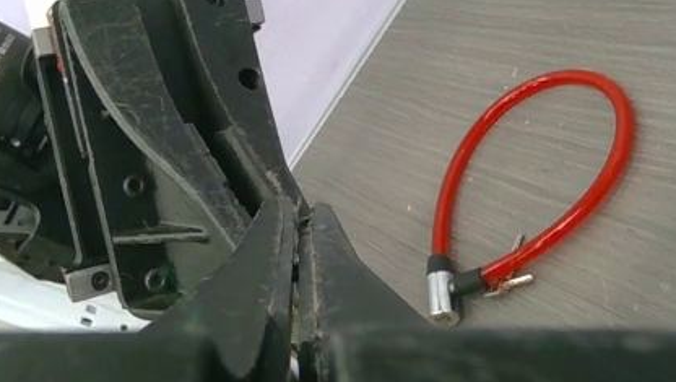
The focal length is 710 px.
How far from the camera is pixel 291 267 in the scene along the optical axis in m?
0.107

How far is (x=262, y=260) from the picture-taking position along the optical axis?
0.107 m

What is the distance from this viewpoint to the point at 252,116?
206mm

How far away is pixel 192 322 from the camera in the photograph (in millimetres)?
84

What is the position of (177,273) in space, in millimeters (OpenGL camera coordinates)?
(-48, -24, -210)

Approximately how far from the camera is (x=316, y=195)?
802mm

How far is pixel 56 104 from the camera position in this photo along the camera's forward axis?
21.8cm

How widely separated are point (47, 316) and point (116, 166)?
36.7 centimetres

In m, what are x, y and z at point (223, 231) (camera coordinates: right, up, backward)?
(-0.028, -0.010, -0.173)

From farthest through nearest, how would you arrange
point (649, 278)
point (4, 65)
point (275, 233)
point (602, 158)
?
1. point (602, 158)
2. point (649, 278)
3. point (4, 65)
4. point (275, 233)

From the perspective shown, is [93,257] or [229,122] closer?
[229,122]

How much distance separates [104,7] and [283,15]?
728mm

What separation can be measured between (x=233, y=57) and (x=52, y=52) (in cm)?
5.7

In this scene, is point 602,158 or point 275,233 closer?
point 275,233

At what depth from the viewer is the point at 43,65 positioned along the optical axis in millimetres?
214

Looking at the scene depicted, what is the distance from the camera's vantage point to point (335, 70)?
92.8 cm

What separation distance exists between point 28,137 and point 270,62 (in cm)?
65.1
